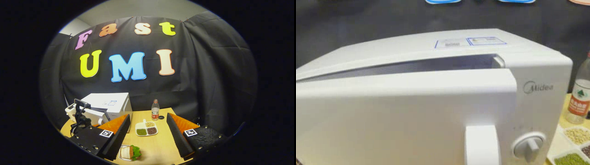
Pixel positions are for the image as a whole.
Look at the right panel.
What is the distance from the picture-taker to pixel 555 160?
276 mm

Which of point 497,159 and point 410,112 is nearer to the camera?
point 497,159

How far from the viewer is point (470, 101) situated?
0.121 meters

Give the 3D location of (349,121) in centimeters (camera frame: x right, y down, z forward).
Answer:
(-8.6, 3.7, 14.2)

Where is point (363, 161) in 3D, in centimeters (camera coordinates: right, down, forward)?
(-9.5, 9.6, 16.8)

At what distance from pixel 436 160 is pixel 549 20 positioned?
0.584m

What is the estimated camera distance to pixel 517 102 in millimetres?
158

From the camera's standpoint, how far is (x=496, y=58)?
0.157 meters

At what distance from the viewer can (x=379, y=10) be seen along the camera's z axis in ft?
1.530

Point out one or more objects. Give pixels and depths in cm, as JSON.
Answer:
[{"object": "white box-shaped microwave oven", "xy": [390, 124], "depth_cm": 13.8}]

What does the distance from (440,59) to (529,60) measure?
0.270 feet

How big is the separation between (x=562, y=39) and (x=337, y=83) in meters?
0.642

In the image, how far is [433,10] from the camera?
1.582 ft

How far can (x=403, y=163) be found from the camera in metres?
0.159

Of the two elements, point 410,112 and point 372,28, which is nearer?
point 410,112

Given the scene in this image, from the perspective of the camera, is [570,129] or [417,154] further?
[570,129]

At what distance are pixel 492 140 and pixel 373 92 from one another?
3.76 inches

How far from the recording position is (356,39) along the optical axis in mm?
485
